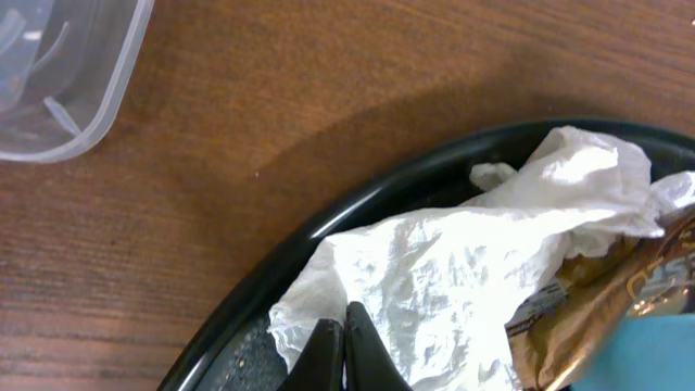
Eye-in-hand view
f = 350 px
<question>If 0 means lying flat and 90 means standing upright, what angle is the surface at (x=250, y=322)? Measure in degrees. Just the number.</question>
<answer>52</answer>
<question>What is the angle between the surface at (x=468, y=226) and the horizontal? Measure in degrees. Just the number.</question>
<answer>5</answer>
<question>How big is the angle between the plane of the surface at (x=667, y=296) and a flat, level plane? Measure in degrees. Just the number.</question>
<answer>27</answer>
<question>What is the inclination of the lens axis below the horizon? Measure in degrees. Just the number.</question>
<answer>77</answer>
